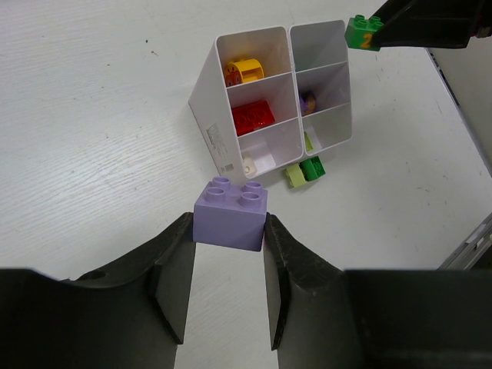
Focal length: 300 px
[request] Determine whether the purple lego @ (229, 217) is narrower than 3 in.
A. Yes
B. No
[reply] A.
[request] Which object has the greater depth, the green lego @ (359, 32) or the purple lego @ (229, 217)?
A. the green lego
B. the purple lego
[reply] A.
